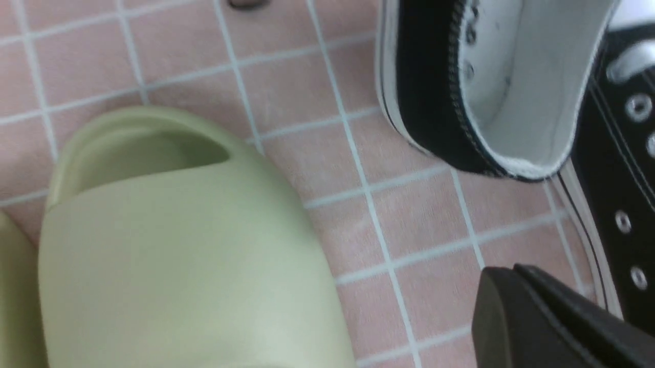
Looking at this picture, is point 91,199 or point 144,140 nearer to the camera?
point 91,199

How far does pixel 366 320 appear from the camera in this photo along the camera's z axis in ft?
0.74

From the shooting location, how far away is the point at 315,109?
24.1cm

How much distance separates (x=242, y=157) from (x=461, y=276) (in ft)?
0.41

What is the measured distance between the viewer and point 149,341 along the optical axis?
0.14 meters

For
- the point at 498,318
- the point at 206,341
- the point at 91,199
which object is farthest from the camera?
the point at 91,199

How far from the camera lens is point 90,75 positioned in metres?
0.23

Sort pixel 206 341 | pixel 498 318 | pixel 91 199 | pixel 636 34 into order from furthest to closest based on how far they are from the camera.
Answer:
pixel 636 34 > pixel 91 199 > pixel 206 341 > pixel 498 318

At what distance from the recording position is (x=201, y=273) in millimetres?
153

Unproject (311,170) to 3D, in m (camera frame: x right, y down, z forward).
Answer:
(-0.009, -0.010, 0.236)

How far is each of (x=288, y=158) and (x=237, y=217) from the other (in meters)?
0.07

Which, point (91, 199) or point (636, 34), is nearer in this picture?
point (91, 199)

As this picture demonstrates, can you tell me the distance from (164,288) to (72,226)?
46 millimetres

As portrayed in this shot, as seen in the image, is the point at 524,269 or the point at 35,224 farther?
the point at 35,224

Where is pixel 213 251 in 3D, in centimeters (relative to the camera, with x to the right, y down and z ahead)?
(-4.0, 2.1, 15.8)

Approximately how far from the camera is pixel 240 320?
0.15 m

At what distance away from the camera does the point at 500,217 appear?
24.2 cm

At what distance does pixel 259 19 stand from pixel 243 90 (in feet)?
0.13

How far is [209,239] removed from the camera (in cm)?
16.0

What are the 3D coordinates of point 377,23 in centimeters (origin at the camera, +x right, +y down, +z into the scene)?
(2.6, -9.0, 25.0)

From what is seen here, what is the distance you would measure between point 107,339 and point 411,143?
0.533ft

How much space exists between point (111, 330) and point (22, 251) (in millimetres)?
84

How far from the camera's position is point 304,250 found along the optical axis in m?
0.18
